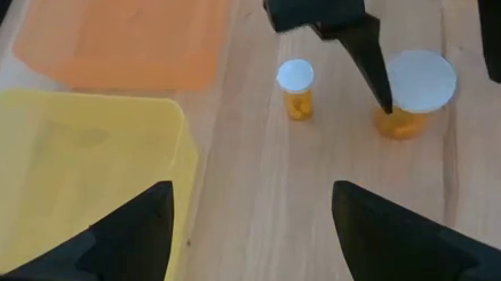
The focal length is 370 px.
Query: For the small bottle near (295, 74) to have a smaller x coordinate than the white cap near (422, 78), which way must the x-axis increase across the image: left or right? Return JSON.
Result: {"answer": "right"}
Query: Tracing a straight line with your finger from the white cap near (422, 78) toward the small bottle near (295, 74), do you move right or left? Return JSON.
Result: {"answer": "left"}
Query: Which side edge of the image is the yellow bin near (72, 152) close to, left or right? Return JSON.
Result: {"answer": "left"}
